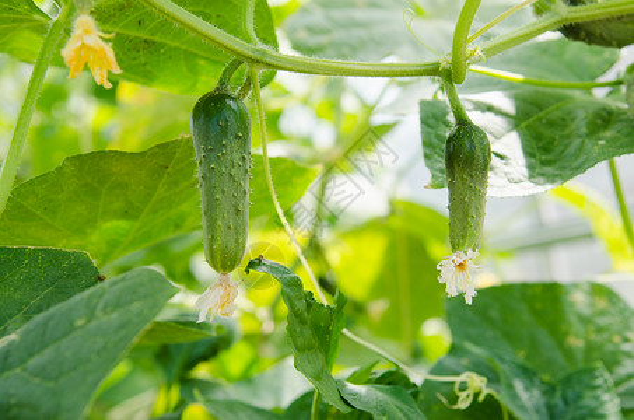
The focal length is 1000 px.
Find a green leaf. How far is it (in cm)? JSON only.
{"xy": [307, 329], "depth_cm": 47.3}
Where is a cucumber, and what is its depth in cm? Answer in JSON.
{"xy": [223, 175], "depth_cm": 44.2}
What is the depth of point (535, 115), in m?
0.595
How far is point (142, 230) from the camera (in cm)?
59.0
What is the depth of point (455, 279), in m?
0.456
